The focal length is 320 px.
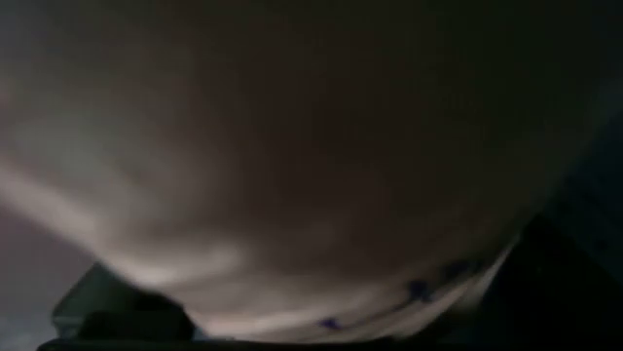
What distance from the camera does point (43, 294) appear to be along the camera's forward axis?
20.6 cm
